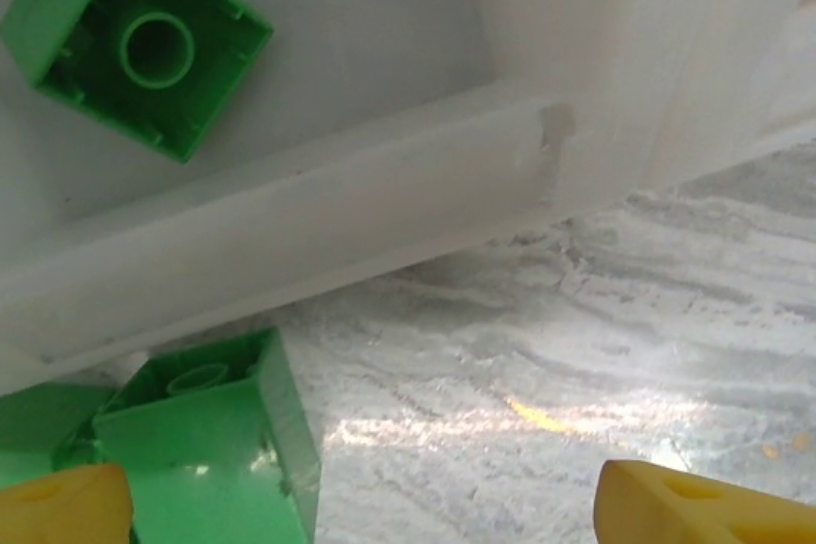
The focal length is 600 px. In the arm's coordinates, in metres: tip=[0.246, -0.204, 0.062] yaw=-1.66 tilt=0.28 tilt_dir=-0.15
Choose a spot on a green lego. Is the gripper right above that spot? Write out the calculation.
Green lego: at (119, 28)
Spot straight below the gripper: (356, 388)
Offset right in the picture ≈ -0.040 m
Offset up in the picture ≈ 0.074 m
Picture right, in the arm's axes = (cos(yaw), sin(yaw)) = (cos(-1.66), sin(-1.66)) = (-0.089, -0.996)
Picture up, in the arm's axes = (-sin(yaw), cos(yaw)) = (0.996, -0.089)
Move = offset right · picture right + offset up · picture up = -0.040 · (-0.089, -0.996) + 0.074 · (0.996, -0.089) = (0.077, 0.033) m
New position = tip + move = (0.246, -0.204) + (0.077, 0.033) = (0.323, -0.171) m
Length of the move = √(0.077² + 0.033²) = 0.084 m
Lined up (within 0.02 m)? 0.084 ≥ 0.02, so no
